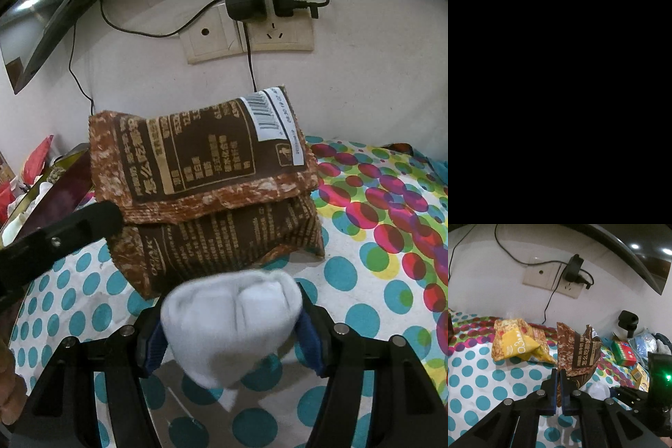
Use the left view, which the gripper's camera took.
distance from camera to the surface at [188, 125]?
From the lens, the surface at [188, 125] is about 0.089 meters away.
Can you tell how far the white sock at [230, 327] is from the camera?
Measured from the camera, the white sock at [230, 327] is 0.082 meters away.
Does the camera see the surface at [348, 145] from a shorter distance than the surface at [245, 280]?
No.
Is the surface at [270, 334] or the surface at [208, 232] the nearer one?
Comparing the surface at [270, 334] and the surface at [208, 232], the smaller distance from the camera belongs to the surface at [270, 334].
please estimate depth for the surface at [248, 193]
The surface at [248, 193] appears at a camera distance of 0.099 meters.
How far away does the surface at [146, 198] sit from the point where this was shot?
The surface at [146, 198] has a depth from the camera of 0.101 meters.
Could you tell me how far apart the white sock at [230, 327] and the surface at [245, 280] really are?
The white sock at [230, 327] and the surface at [245, 280] are 0.026 meters apart.
